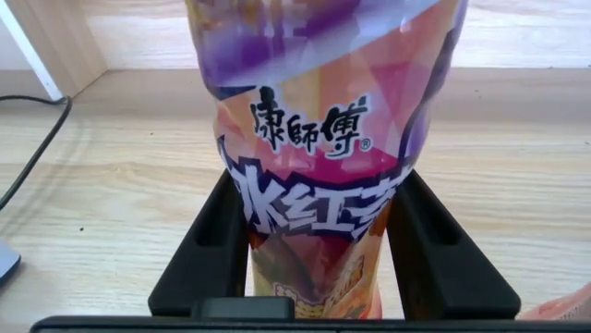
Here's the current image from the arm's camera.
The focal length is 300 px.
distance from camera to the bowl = not in frame
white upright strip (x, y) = (32, 51)
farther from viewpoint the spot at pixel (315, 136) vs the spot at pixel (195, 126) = the spot at pixel (195, 126)
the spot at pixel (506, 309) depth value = 64 millimetres
